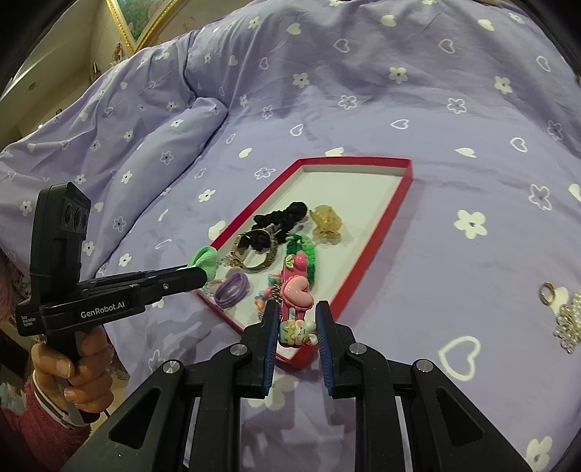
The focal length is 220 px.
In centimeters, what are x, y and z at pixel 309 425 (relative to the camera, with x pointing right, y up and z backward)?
(1.0, -12.2, -11.9)

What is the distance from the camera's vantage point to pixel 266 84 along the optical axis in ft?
1.632

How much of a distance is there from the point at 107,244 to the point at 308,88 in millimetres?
688

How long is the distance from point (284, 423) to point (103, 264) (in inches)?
25.42

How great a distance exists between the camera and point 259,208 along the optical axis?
0.355 meters

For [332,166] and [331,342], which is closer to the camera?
[331,342]

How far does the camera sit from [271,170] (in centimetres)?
42.4

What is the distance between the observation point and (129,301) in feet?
0.358

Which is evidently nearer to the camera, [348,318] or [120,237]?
[348,318]

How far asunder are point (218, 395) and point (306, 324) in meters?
0.074

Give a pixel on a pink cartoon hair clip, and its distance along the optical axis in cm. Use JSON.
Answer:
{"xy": [296, 290], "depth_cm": 12.7}

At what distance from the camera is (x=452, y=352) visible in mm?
128

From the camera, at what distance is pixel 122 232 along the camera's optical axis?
504 mm

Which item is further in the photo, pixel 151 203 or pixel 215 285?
pixel 151 203

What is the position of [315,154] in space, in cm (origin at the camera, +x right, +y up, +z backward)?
(3.9, 18.6, -41.3)

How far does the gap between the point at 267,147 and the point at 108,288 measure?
0.471 metres

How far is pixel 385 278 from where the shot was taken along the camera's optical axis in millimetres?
198

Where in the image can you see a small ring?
(546, 292)

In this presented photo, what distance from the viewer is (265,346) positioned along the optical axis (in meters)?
0.081
